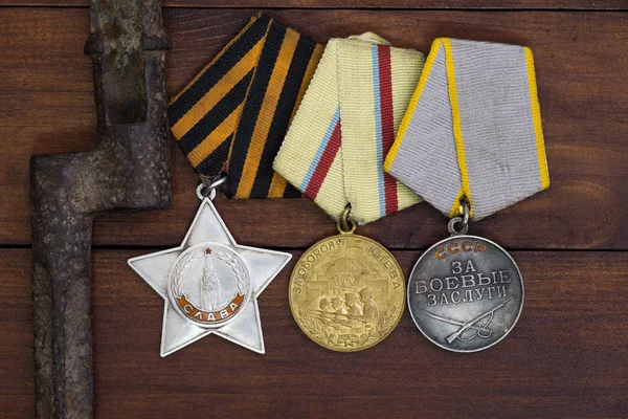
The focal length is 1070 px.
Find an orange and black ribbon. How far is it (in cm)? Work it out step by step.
Location: (245, 108)
Edges: (226, 194), (278, 24)
Size in the image = sqrt((278 - 226)^2 + (194 - 24)^2) = 178 px
Physical size ≈ 4.8 cm
Depth = focal length * physical size / size in the image = 1070 * 4.8 / 178 = 28.9 cm
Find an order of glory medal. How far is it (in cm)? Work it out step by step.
Location: (242, 152)
Edges: (192, 340), (264, 17)
Size in the image = sqrt((264 - 192)^2 + (340 - 17)^2) = 331 px
Physical size ≈ 9.0 cm
Depth = focal length * physical size / size in the image = 1070 * 9.0 / 331 = 29.1 cm
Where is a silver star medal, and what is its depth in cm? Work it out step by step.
Location: (210, 283)
Edges: (200, 186), (219, 335)
Size in the image = sqrt((219 - 200)^2 + (335 - 186)^2) = 150 px
Physical size ≈ 4.1 cm
Depth = focal length * physical size / size in the image = 1070 * 4.1 / 150 = 29.2 cm
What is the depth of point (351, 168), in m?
0.289
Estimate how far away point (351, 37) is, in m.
0.288
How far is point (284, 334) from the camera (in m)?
0.296
